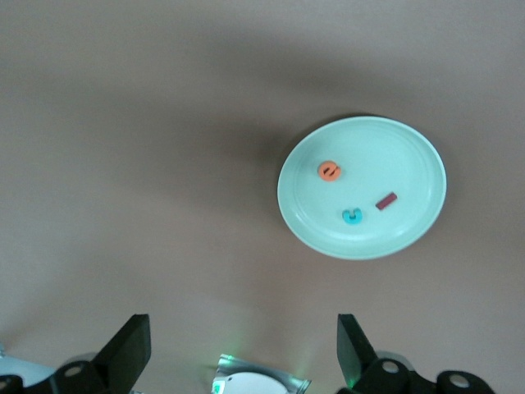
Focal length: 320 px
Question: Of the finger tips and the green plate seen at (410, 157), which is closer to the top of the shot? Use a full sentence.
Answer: The green plate seen at (410, 157) is closer to the top edge than the finger tips.

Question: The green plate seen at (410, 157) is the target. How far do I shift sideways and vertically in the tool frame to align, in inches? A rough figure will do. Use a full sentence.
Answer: Aligning the claw with the green plate seen at (410, 157) in the gripper's frame takes 7 in to the right and 4 in up.

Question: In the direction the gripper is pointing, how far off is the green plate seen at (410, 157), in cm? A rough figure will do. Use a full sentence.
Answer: The approach-axis offset between the TCP and the green plate seen at (410, 157) is 21 cm.

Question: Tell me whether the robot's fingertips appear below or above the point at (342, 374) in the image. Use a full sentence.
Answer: The robot's fingertips appear above the point at (342, 374) in the image.

